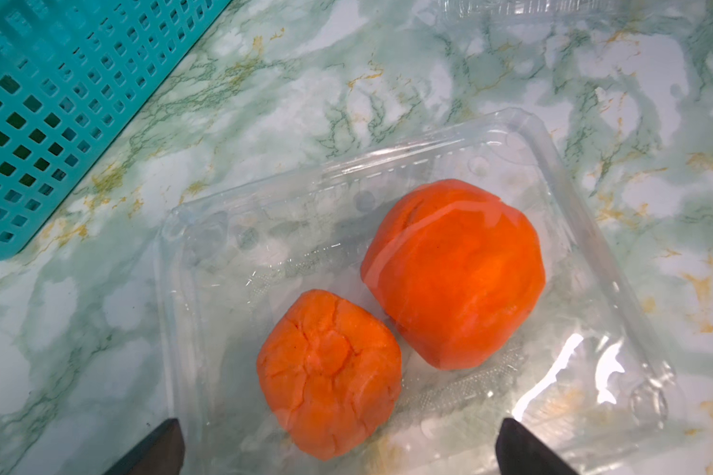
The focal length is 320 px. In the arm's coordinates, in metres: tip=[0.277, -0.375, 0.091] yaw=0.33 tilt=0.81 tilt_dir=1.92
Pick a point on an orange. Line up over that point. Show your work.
Orange: at (329, 358)
Where the gripper would land: (336, 420)
Gap right in the picture ≈ -0.002 m
Gap up in the picture ≈ 0.022 m
Picture right, in the arm's axes = (cos(yaw), sin(yaw)) = (cos(0.33), sin(0.33)) = (0.946, 0.324)
Picture up, in the arm's axes = (-sin(yaw), cos(yaw)) = (-0.324, 0.946)
Move = gap right × picture right + gap up × picture up = -0.002 × (0.946, 0.324) + 0.022 × (-0.324, 0.946) = (-0.009, 0.020) m
New position = tip + move = (0.277, -0.375) + (-0.009, 0.020) = (0.268, -0.355) m
Distance to move = √((-0.009)² + 0.020²) = 0.022 m
Lined up before the move (within 0.02 m)? 0.022 ≥ 0.02, so no
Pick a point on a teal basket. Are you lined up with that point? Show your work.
Teal basket: at (7, 77)
Where the gripper would land: (336, 420)
Gap right in the picture ≈ -0.149 m
Gap up in the picture ≈ 0.137 m
Picture right, in the arm's axes = (cos(yaw), sin(yaw)) = (cos(0.33), sin(0.33)) = (0.946, 0.324)
Picture up, in the arm's axes = (-sin(yaw), cos(yaw)) = (-0.324, 0.946)
Move = gap right × picture right + gap up × picture up = -0.149 × (0.946, 0.324) + 0.137 × (-0.324, 0.946) = (-0.185, 0.081) m
New position = tip + move = (0.277, -0.375) + (-0.185, 0.081) = (0.092, -0.294) m
Distance to move = √((-0.185)² + 0.081²) = 0.202 m
Lined up (within 0.02 m)? 0.202 ≥ 0.02, so no
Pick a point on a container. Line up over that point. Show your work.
Container: at (275, 238)
Where the gripper would land: (336, 420)
Gap right in the picture ≈ -0.037 m
Gap up in the picture ≈ 0.090 m
Picture right, in the arm's axes = (cos(yaw), sin(yaw)) = (cos(0.33), sin(0.33)) = (0.946, 0.324)
Picture up, in the arm's axes = (-sin(yaw), cos(yaw)) = (-0.324, 0.946)
Move = gap right × picture right + gap up × picture up = -0.037 × (0.946, 0.324) + 0.090 × (-0.324, 0.946) = (-0.064, 0.073) m
New position = tip + move = (0.277, -0.375) + (-0.064, 0.073) = (0.213, -0.302) m
Distance to move = √((-0.064)² + 0.073²) = 0.097 m
Lined up before the move (within 0.02 m)? 0.097 ≥ 0.02, so no
